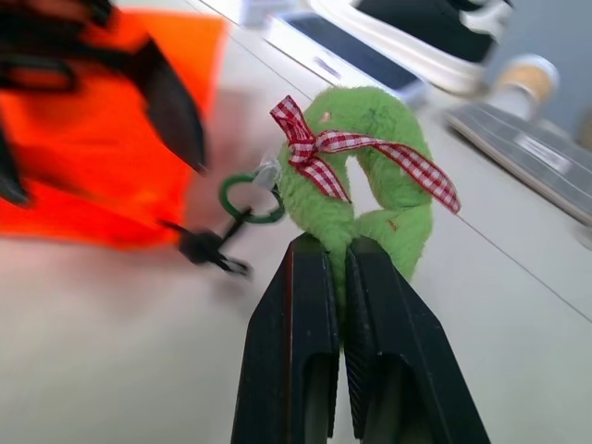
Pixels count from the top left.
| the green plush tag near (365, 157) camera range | 10.5 cm |
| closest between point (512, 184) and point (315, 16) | point (512, 184) |
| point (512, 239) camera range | 29.5 cm |
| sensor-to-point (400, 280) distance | 7.5 cm |
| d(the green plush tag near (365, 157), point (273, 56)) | 32.7 cm |
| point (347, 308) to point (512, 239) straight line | 27.4 cm |
